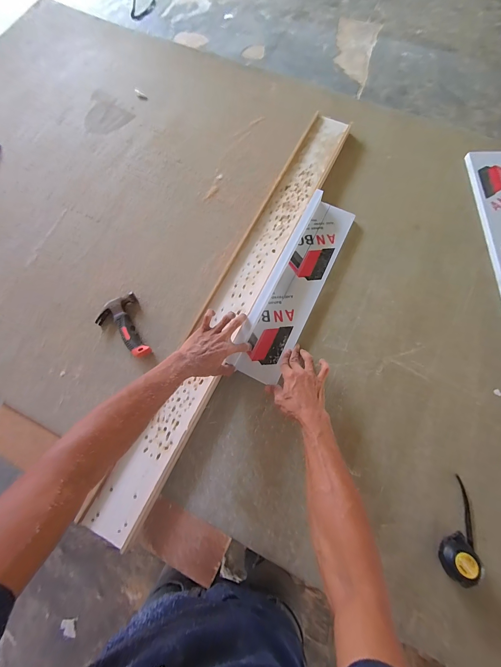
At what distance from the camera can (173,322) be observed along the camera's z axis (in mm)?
679

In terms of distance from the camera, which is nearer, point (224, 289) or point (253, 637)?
point (253, 637)

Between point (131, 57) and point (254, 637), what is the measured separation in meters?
1.469

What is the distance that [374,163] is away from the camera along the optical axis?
0.801 meters

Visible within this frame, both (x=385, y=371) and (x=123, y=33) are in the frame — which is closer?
(x=385, y=371)

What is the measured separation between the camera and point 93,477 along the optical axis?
1.097ft

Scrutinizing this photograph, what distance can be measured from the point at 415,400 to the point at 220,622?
51.6cm

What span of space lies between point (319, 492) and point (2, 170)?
1.128 metres

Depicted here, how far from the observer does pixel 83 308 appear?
68.8 cm

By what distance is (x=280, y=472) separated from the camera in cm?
57.8

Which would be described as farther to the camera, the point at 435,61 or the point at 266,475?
the point at 435,61

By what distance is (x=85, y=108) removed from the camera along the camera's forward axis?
89.2 cm

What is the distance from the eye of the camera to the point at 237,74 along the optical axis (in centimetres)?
89.7

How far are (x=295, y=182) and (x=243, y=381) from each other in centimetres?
54.6

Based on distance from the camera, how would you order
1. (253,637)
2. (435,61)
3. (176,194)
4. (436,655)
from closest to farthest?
1. (253,637)
2. (436,655)
3. (176,194)
4. (435,61)

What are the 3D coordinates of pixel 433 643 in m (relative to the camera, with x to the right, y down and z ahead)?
(0.309, 0.524, 0.486)

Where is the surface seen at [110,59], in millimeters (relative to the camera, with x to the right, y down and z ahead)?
(-457, -895, 938)

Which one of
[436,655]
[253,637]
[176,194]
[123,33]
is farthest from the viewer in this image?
[123,33]

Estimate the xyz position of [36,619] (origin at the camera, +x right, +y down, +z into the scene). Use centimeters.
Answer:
(-81.1, 108.8, 109.2)

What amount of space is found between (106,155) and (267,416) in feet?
2.789

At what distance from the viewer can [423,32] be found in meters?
1.912

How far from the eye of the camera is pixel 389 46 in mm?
1937

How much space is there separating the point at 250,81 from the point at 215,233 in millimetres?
549
